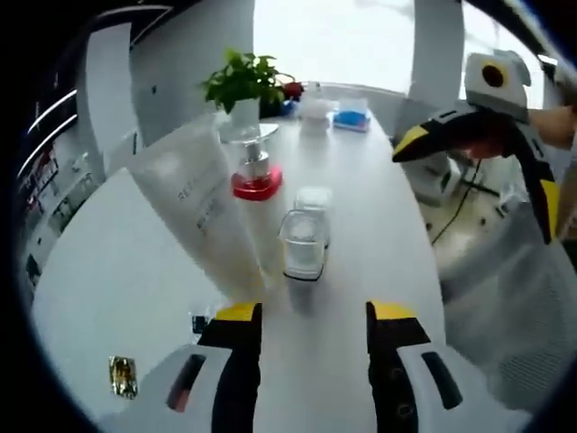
<question>I need the depth offset of the spot at pixel (x=276, y=158) relative to the spot at pixel (x=151, y=297), please. Give it in inches. Leave out the unit.</question>
<answer>11.3</answer>
<question>I need the depth offset of the spot at pixel (x=334, y=204) relative to the spot at pixel (x=263, y=367), please. Give it in inches. Leave out the unit.</question>
<answer>7.3</answer>
<question>I need the depth offset of the spot at pixel (x=397, y=103) relative to the spot at pixel (x=424, y=245), please. Give it in inches. Leave out the unit.</question>
<answer>53.8</answer>
<question>Is the spot at pixel (x=225, y=168) less than 2 inches from the camera? (yes/no)</question>
<answer>No.</answer>
<question>How far is the spot at pixel (x=276, y=158) located from the spot at pixel (x=334, y=204)? Give it in inches. Leave out the unit.</question>
<answer>9.2</answer>
<question>In three-dimensional space, how far apart are the spot at pixel (x=225, y=168) and the spot at pixel (x=397, y=103)? Give it in inches. Leave out the unit.</question>
<answer>87.9</answer>
